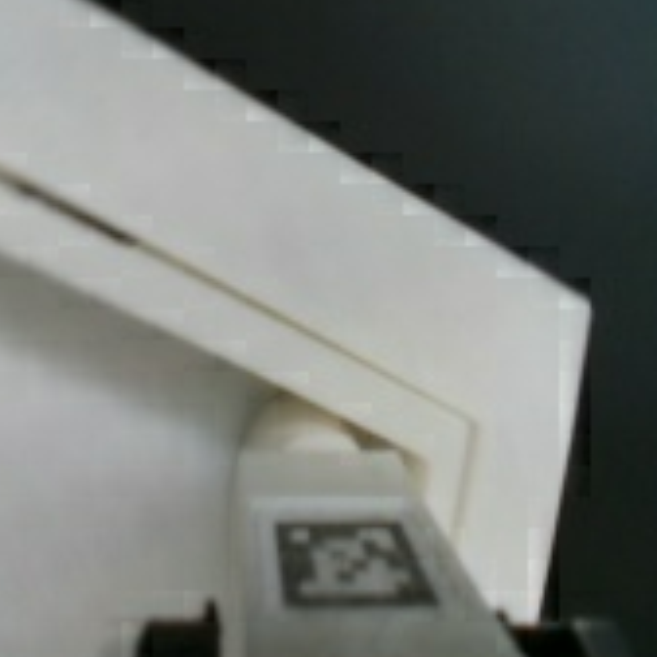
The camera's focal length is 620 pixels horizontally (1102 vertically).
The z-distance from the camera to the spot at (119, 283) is 10.9 cm.
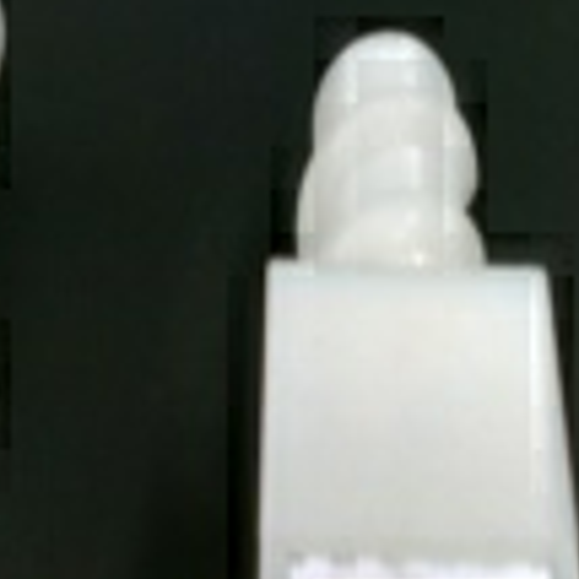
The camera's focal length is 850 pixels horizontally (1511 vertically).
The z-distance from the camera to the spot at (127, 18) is 14.3 cm.
